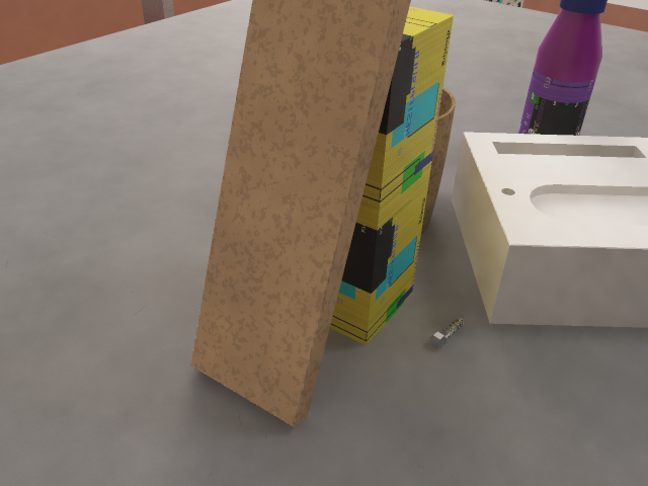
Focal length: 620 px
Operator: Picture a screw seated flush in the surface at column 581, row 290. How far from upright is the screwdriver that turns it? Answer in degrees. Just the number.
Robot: 90
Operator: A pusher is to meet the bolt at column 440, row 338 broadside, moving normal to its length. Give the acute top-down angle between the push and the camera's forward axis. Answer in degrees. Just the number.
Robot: 46
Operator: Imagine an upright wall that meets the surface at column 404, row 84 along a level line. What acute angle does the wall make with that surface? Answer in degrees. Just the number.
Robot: 0
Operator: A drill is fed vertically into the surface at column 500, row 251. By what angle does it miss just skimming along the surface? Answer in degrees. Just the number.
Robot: 0
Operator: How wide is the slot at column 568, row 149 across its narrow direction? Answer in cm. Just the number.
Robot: 2
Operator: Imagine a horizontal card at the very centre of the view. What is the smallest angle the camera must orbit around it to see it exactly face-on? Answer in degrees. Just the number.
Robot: 54
